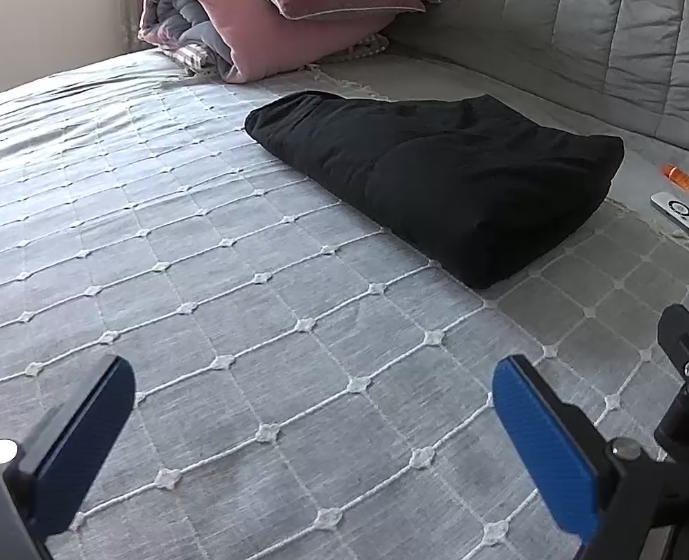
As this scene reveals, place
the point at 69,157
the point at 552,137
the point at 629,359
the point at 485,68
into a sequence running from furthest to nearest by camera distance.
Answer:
1. the point at 485,68
2. the point at 69,157
3. the point at 552,137
4. the point at 629,359

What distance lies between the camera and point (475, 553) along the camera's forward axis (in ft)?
0.63

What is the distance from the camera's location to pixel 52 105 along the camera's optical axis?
81.6cm

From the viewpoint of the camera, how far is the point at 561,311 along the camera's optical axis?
1.095ft

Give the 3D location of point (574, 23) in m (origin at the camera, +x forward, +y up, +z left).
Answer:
(0.670, 0.509, -0.487)

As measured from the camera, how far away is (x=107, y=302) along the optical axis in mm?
321

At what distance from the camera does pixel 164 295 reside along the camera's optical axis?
1.096ft

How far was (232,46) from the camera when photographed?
2.576ft

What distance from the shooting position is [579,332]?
12.40 inches

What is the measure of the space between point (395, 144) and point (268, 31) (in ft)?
1.99

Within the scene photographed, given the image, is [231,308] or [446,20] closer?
[231,308]

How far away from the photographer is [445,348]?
12.09 inches

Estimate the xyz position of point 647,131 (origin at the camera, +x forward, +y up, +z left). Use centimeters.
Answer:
(63.8, 26.7, -59.3)

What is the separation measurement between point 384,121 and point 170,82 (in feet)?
2.23

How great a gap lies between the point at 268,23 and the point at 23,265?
0.72 metres

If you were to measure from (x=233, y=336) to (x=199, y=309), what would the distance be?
41 mm

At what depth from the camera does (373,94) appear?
761 millimetres

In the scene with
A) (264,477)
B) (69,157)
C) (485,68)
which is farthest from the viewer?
(485,68)

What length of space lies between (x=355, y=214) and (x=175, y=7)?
97.1 centimetres

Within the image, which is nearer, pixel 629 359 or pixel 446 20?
pixel 629 359

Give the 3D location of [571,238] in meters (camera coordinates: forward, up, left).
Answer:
(0.414, 0.040, -0.245)

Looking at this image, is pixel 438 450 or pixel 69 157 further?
pixel 69 157

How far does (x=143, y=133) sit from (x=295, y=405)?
568mm
